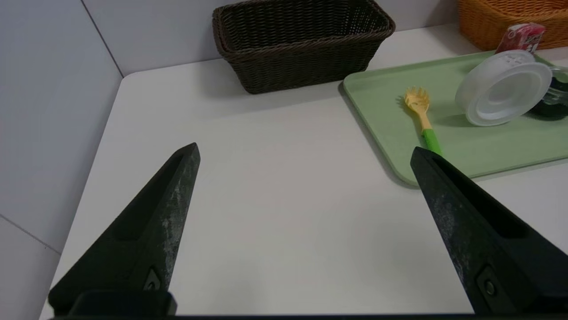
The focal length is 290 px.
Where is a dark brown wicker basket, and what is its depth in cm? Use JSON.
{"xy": [294, 43], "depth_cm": 43.9}
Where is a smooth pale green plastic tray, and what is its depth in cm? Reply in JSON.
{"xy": [486, 150], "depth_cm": 40.1}
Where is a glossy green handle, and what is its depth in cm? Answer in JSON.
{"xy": [428, 134], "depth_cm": 41.1}
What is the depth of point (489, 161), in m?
0.387
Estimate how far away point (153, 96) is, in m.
0.550
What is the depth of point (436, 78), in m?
0.523
